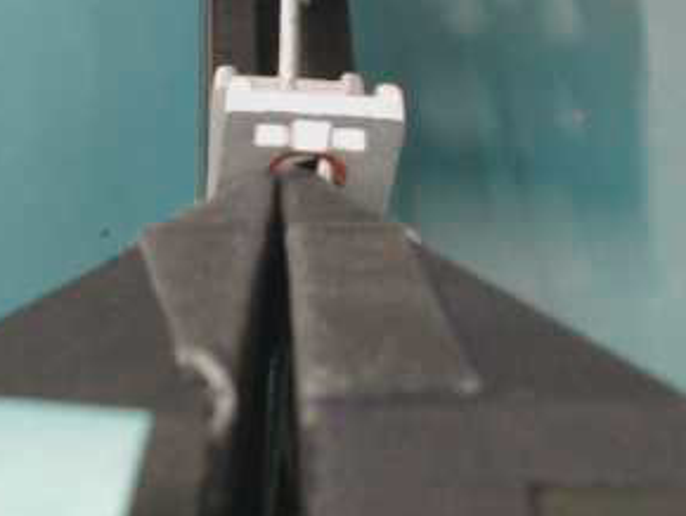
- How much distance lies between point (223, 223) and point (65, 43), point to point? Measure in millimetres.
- The distance is about 121 millimetres.
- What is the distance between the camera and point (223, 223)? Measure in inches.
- Around 5.3 inches.
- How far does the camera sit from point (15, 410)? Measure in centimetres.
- Somewhere near 9.0 centimetres.
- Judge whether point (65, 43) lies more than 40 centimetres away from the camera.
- no
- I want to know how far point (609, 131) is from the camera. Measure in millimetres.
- Looks like 252 millimetres.
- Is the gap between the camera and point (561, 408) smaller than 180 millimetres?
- yes
